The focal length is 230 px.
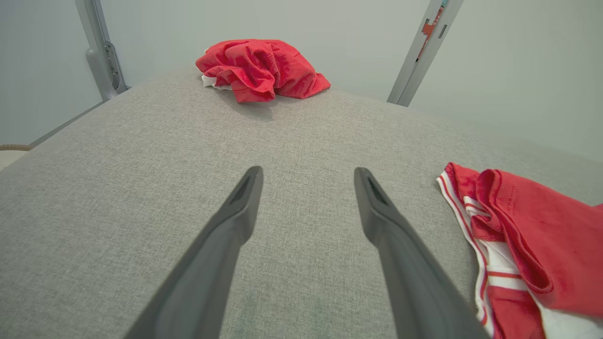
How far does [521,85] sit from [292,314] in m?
0.895

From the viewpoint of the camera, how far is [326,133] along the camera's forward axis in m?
0.304

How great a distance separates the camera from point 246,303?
0.156 meters

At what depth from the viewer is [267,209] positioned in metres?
0.206

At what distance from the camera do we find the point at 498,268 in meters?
0.178

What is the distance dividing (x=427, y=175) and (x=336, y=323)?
199mm

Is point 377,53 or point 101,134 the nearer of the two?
point 101,134

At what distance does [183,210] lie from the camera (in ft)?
0.638

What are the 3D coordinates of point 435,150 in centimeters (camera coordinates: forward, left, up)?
(32.0, -19.0, 1.6)

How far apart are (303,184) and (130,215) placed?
0.151m

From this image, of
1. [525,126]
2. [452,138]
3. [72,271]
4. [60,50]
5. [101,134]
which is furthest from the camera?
[525,126]

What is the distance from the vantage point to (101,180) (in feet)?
0.669

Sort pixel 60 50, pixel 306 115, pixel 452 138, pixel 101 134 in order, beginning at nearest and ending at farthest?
pixel 101 134 → pixel 306 115 → pixel 452 138 → pixel 60 50

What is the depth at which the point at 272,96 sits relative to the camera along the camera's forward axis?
11.36 inches

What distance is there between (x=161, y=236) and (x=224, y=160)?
9.2 cm

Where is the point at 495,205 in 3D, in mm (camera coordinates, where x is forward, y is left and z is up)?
(214, -187, -42)

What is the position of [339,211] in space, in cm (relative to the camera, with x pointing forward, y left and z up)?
(21.7, -3.7, -4.7)

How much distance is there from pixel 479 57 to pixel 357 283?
0.758 m

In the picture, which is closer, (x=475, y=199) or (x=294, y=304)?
(x=294, y=304)

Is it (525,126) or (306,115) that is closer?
(306,115)

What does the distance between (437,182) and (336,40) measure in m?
0.552

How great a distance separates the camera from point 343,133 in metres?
0.313

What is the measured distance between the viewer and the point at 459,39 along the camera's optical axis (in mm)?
613
